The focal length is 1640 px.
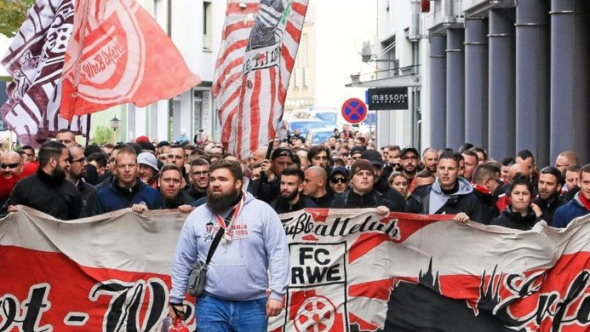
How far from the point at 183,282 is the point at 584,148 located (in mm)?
13355

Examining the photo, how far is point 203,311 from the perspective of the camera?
958 centimetres

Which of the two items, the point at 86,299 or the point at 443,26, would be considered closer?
the point at 86,299

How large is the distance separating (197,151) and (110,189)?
29.8 ft

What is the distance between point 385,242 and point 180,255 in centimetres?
251

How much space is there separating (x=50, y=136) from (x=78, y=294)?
7.21 m

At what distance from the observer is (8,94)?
19.3 metres

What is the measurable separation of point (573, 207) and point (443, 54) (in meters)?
24.2

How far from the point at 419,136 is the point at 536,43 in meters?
19.5

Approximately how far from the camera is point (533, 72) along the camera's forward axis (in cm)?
2486

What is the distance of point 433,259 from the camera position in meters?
11.8

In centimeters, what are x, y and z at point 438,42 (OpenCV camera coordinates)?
(319, -276, 3648)

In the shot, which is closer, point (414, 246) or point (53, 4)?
point (414, 246)

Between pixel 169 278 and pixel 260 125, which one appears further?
pixel 260 125

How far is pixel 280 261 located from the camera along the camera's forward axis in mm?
9519

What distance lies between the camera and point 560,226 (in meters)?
12.4

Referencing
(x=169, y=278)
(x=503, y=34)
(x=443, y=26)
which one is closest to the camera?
(x=169, y=278)

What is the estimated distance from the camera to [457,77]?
33.5 m

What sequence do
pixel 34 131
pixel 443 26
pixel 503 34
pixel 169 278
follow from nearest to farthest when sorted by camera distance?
pixel 169 278 < pixel 34 131 < pixel 503 34 < pixel 443 26

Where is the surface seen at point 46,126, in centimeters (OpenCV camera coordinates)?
(-284, -45, 1870)

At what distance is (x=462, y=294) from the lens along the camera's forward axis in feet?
38.6

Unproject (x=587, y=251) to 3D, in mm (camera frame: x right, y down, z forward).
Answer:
(2104, 616, 11817)

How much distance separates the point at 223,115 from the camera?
47.3 feet
